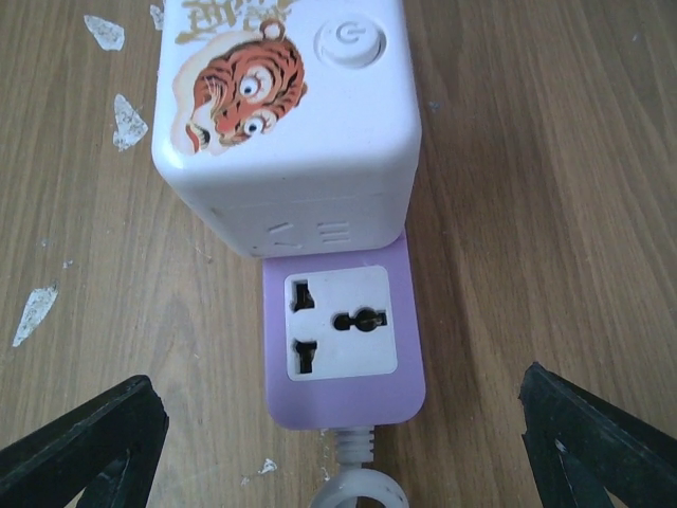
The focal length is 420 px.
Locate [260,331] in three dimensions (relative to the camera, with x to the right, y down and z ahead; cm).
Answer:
(-3.1, 3.0, 16.4)

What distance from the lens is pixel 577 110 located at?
0.573 feet

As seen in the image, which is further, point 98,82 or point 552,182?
point 98,82

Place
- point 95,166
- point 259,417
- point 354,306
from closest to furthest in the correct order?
point 354,306 < point 259,417 < point 95,166

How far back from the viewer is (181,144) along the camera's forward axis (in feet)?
0.272

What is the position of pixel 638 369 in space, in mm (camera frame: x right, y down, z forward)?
(103, 40, 142)

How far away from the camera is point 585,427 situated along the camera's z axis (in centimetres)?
7.0

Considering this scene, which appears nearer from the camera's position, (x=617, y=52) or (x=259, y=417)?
(x=259, y=417)

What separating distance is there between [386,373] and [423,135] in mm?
107

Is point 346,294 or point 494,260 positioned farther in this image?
point 494,260

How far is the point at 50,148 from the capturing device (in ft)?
0.677

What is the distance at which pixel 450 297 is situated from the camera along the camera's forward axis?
15.8 centimetres

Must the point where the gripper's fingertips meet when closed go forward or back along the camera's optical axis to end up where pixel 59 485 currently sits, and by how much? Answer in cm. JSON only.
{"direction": "back", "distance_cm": 3.4}

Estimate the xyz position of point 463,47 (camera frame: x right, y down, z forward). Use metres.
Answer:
(0.058, -0.097, 0.192)

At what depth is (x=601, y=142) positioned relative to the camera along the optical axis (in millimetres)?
169

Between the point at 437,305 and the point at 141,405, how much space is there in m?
0.108

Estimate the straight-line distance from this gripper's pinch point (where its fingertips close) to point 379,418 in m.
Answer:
0.030

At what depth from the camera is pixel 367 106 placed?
8.3 centimetres

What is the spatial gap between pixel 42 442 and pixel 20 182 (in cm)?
18.9

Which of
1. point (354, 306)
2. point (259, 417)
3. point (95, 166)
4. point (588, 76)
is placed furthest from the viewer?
point (95, 166)

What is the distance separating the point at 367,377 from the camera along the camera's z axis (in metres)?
0.123

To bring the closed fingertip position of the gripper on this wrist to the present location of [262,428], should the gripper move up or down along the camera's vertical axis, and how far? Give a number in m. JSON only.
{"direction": "down", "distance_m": 0.031}

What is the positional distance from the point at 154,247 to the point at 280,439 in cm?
9.8

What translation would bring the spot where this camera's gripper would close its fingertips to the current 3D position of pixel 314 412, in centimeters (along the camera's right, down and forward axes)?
(-0.8, 1.3, 2.7)

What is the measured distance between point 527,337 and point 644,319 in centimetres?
4.2

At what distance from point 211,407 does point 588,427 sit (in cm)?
13.0

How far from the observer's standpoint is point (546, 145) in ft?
0.563
